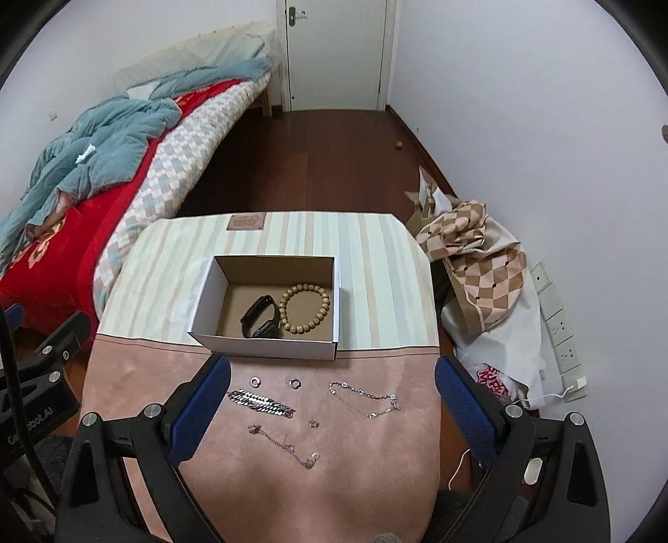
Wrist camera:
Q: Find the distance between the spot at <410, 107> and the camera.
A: 149.4 cm
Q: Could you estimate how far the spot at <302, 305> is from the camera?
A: 37.7 cm
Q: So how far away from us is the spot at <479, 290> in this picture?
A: 67.6 cm
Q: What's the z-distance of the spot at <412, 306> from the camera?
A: 38.1 cm
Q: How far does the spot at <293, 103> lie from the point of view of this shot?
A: 188.4 cm
